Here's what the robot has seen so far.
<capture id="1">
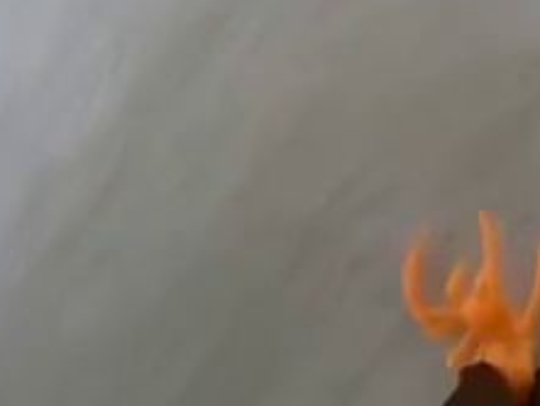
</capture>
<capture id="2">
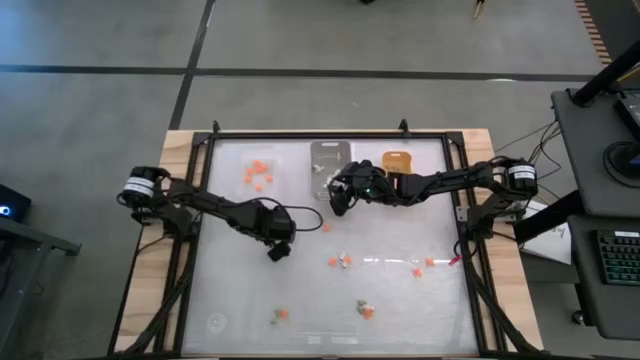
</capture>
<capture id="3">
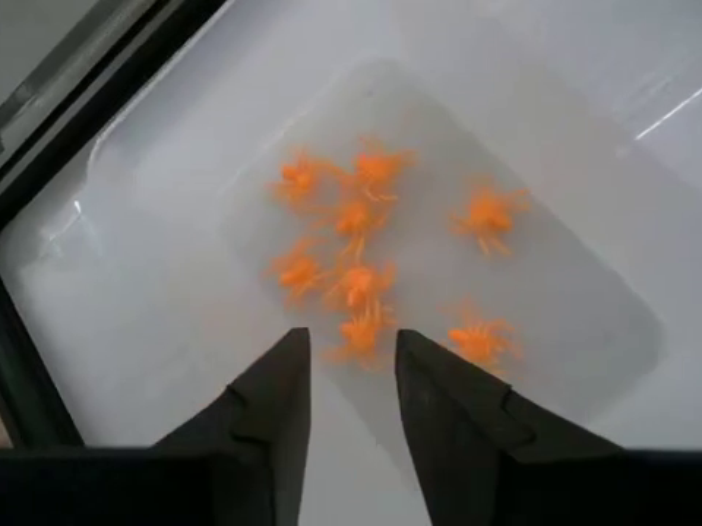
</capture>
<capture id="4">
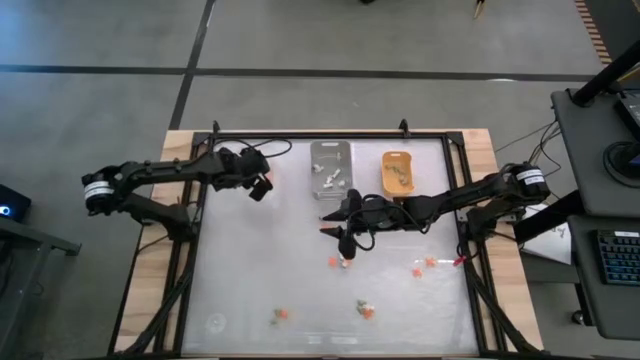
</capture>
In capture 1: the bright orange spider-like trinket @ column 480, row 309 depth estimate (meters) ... 0.107
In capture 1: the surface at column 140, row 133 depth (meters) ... 0.123
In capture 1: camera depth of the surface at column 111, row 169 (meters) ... 0.125
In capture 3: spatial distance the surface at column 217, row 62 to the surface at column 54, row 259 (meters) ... 0.133
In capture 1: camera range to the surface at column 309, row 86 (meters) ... 0.114
